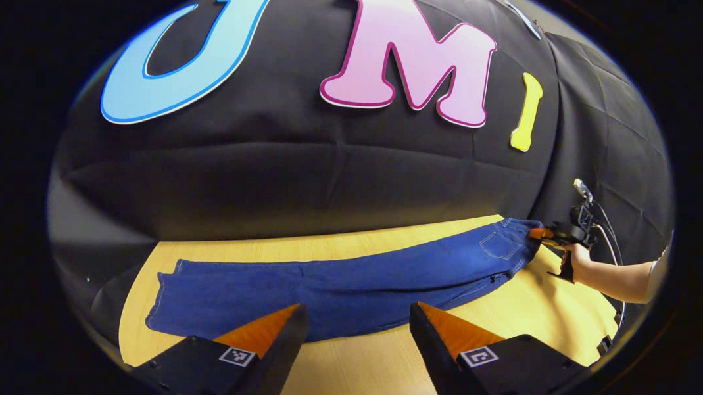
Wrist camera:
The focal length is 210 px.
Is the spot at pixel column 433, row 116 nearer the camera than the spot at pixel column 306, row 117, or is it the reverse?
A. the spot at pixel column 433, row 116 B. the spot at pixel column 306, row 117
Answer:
B
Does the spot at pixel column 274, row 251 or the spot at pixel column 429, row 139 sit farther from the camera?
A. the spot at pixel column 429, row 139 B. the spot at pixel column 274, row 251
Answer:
B
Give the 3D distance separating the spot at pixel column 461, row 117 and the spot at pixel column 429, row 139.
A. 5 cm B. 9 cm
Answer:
B
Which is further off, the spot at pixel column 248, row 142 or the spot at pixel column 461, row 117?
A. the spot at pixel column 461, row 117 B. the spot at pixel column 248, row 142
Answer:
A
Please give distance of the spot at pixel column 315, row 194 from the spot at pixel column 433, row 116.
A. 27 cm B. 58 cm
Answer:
A
